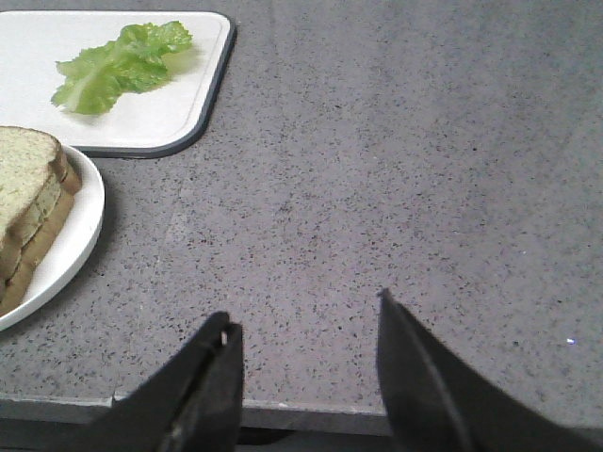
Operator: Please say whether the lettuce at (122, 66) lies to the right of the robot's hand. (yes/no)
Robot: no
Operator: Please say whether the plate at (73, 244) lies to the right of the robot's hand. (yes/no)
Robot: no
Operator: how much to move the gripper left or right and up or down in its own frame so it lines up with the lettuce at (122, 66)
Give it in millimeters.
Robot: left 173 mm; up 47 mm
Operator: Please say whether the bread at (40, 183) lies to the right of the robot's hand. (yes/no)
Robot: no
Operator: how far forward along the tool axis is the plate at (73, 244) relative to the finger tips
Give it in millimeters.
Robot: roughly 195 mm
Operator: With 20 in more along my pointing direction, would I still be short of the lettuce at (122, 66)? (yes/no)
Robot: no
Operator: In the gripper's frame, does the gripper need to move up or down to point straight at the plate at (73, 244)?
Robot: down
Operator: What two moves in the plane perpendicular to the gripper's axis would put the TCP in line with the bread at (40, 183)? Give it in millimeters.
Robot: left 179 mm; down 20 mm
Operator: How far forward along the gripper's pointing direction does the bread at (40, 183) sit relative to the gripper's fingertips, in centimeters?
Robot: roughly 20.5 cm
